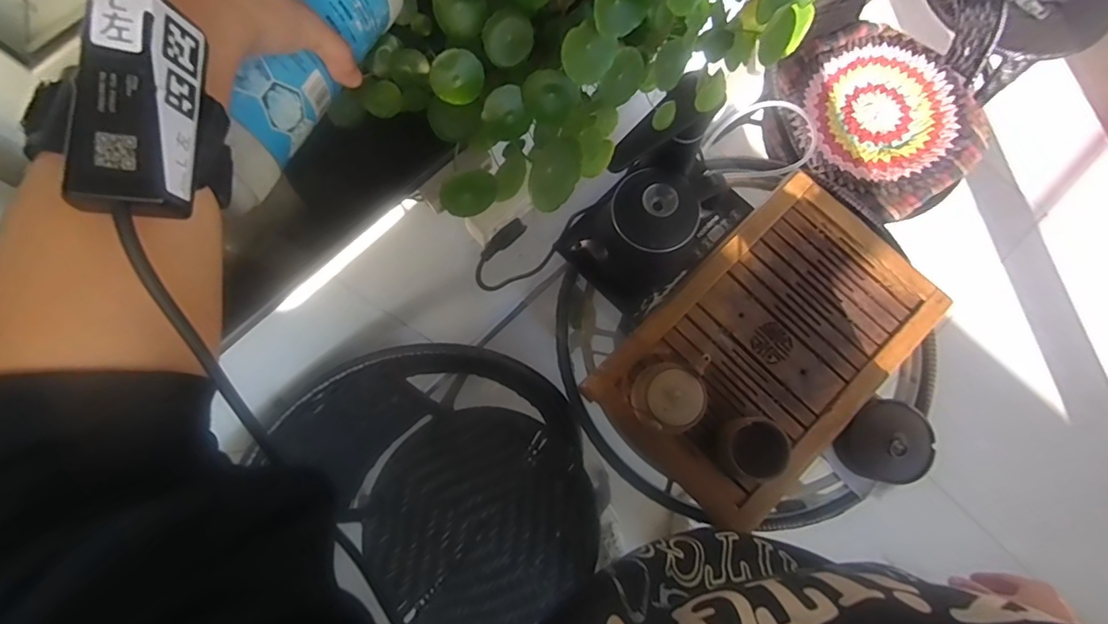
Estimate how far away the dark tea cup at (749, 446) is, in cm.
69.0
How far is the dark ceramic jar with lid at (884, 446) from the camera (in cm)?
74.6
